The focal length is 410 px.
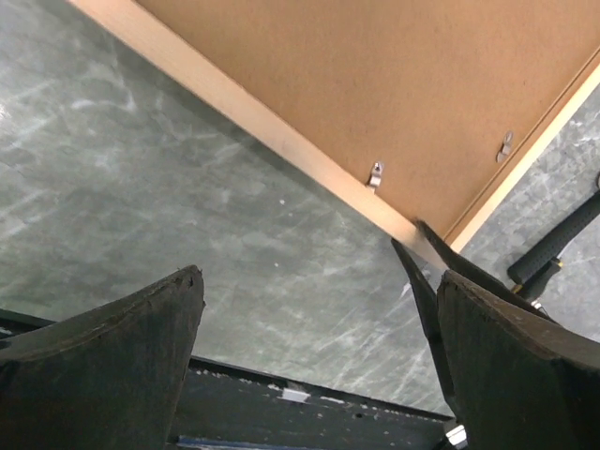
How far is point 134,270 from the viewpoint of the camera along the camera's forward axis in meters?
0.225

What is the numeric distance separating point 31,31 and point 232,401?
0.255 metres

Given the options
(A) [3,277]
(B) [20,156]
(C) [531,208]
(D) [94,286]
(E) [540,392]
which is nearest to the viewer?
(E) [540,392]

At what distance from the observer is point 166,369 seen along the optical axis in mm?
119

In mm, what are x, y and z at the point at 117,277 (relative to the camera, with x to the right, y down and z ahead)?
(-96, 28, 223)

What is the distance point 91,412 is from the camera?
0.084 m

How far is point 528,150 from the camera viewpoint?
28.5cm

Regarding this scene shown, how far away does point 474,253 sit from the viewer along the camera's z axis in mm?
348

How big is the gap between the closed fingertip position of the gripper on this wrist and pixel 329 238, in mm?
122

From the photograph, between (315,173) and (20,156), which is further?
(315,173)

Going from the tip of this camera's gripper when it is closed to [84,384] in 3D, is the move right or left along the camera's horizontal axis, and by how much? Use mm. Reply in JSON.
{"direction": "left", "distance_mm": 50}

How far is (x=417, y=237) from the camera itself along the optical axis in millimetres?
267

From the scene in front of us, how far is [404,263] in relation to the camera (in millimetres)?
258

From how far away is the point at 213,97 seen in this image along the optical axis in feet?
0.585

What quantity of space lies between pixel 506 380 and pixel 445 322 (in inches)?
1.88

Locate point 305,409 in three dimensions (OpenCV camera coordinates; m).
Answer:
(0.005, 0.160, 0.349)

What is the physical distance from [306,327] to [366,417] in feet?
0.539

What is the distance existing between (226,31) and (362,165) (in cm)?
10.5

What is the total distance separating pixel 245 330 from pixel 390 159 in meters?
0.149

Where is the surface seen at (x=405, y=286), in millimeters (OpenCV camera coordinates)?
(88, 51, 329)

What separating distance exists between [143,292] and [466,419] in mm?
98

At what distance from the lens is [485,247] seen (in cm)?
35.0

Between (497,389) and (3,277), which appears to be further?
(3,277)

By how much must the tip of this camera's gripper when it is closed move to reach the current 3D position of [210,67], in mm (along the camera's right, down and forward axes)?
(-45, -85, 25)

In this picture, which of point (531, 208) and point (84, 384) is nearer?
point (84, 384)

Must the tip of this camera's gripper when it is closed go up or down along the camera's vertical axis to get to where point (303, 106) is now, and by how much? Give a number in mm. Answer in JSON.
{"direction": "up", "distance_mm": 79}

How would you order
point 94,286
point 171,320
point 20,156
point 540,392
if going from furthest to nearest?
point 94,286
point 20,156
point 171,320
point 540,392
